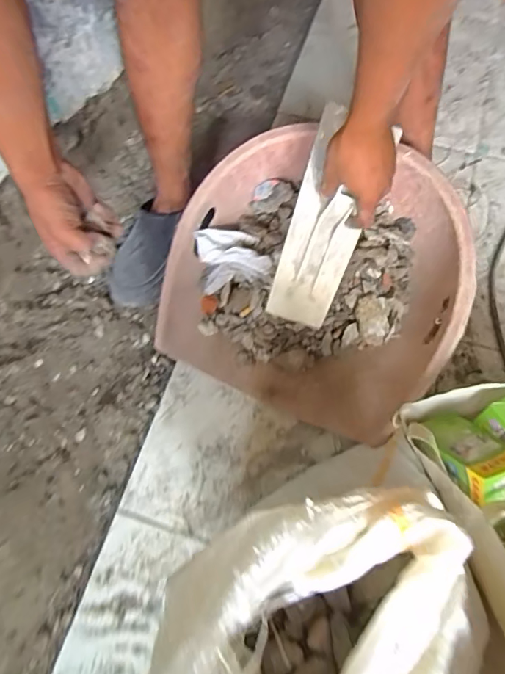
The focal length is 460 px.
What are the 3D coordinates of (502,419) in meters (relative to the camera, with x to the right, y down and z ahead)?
(0.300, 0.099, 0.550)

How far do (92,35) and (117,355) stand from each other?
1.681 ft

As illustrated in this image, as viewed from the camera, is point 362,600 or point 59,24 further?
point 59,24

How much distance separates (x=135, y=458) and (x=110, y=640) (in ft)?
0.76

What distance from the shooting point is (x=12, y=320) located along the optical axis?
81.1 centimetres

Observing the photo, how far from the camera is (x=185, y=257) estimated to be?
0.72 metres

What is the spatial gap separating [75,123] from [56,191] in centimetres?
38.6

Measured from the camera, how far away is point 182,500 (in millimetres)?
652

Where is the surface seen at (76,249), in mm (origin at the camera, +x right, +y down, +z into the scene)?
(-204, -101, 532)

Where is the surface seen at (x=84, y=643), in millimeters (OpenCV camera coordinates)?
(-215, 393, 588)

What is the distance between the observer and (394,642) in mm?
319

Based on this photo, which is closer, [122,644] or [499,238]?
[122,644]

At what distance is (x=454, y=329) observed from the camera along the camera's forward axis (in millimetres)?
624

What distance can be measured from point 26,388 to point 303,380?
457 mm

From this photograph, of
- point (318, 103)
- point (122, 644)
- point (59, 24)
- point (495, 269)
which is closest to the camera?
point (122, 644)

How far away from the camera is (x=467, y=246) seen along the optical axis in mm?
629

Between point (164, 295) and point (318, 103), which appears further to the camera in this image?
point (318, 103)

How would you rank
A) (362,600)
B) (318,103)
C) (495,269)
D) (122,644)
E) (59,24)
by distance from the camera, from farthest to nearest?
(318,103) > (495,269) > (59,24) > (122,644) > (362,600)

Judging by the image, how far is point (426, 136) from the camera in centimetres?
68.2

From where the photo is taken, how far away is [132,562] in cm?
62.3

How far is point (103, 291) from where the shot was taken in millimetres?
822

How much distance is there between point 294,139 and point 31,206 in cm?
40.0

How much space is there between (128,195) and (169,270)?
0.30 m
